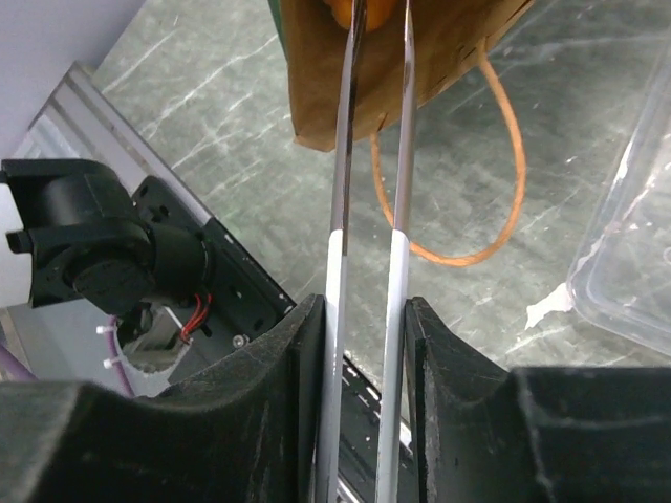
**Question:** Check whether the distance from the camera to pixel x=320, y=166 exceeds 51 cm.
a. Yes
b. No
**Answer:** b

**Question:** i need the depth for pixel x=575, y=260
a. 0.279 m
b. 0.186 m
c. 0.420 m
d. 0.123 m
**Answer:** a

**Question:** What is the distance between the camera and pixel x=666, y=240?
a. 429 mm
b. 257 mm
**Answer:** b

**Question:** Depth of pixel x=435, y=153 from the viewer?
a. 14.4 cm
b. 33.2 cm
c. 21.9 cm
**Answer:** b

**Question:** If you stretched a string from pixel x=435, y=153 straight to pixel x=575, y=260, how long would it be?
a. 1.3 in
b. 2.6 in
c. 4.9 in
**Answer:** c

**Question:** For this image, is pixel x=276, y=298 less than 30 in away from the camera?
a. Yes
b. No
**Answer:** a

